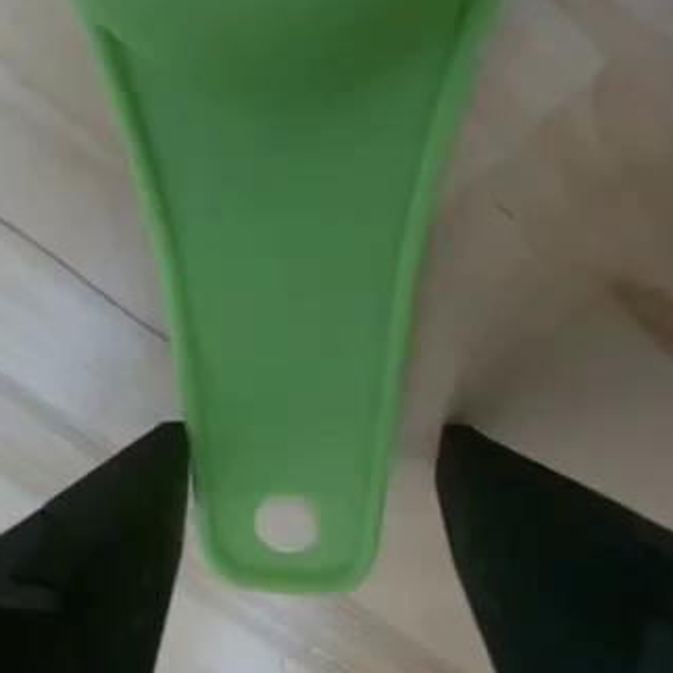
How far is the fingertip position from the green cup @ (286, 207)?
0.042 metres.

